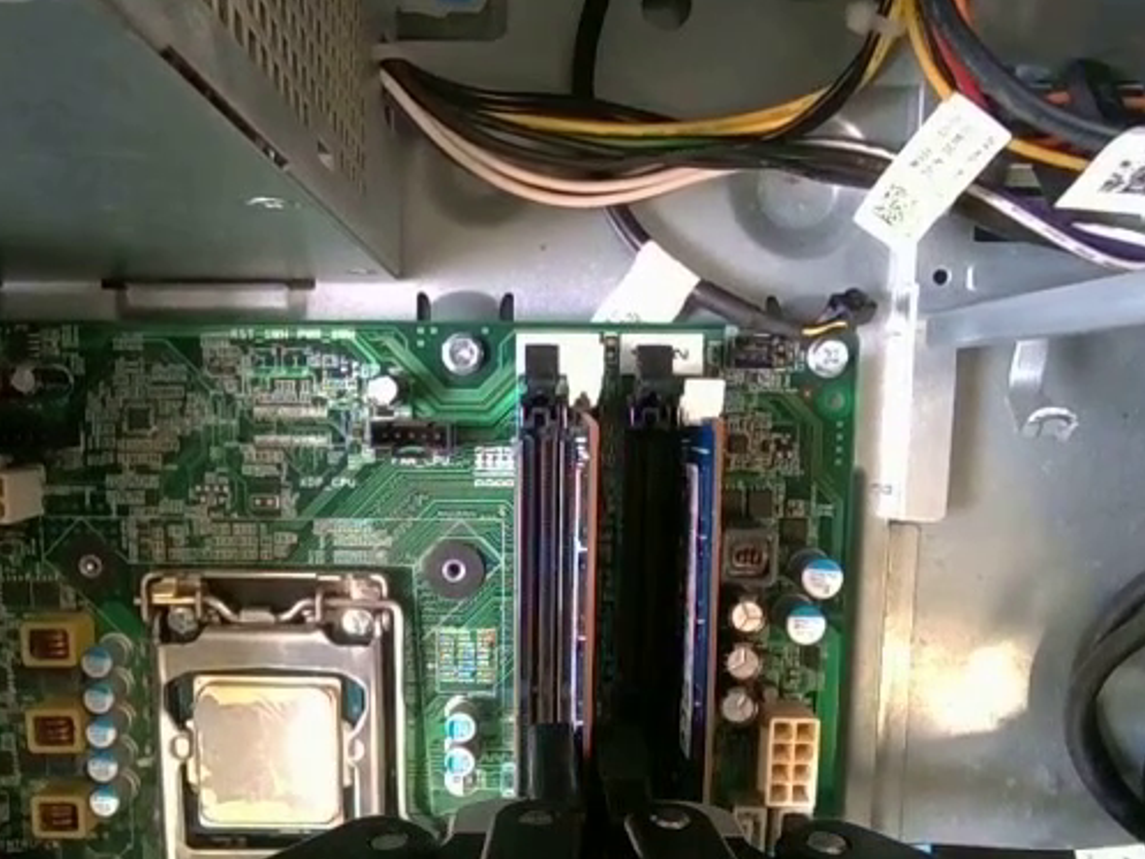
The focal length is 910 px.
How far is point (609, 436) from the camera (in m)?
0.165
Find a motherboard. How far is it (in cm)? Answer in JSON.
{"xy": [153, 602], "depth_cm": 18.5}
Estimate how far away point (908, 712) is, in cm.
20.6
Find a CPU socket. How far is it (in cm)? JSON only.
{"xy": [275, 662], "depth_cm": 18.4}
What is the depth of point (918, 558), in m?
0.202
